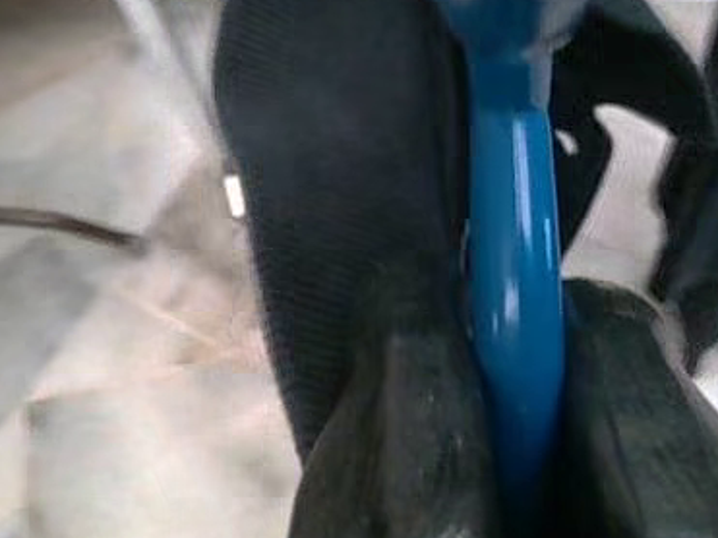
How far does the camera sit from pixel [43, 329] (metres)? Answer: Estimated at 0.999 metres.
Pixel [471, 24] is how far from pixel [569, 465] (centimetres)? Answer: 4.0 centimetres or so.
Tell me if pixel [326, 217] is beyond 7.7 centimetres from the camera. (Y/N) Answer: Y
